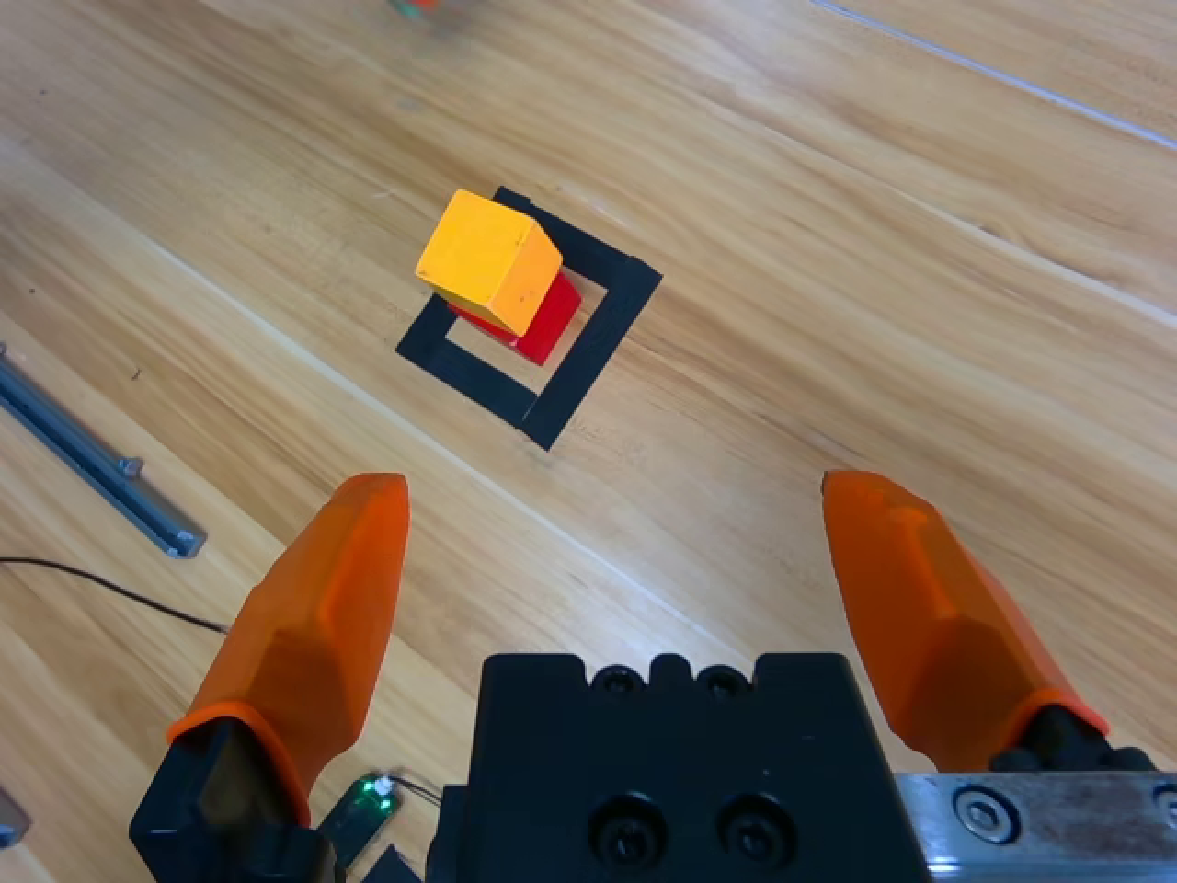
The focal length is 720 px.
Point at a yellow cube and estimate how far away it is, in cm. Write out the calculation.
Pixel: (491, 262)
Edge pixels: (434, 232), (547, 289)
Apparent size = √((547 - 434)² + (289 - 232)²) = 127 px
Actual size ≈ 5.1 cm
Distance from the camera = focal length · actual size / apparent size = 720 · 5.1 / 127 = 28.9 cm
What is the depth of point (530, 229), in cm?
28.2
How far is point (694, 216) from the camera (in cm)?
35.0
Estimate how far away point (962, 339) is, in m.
0.31
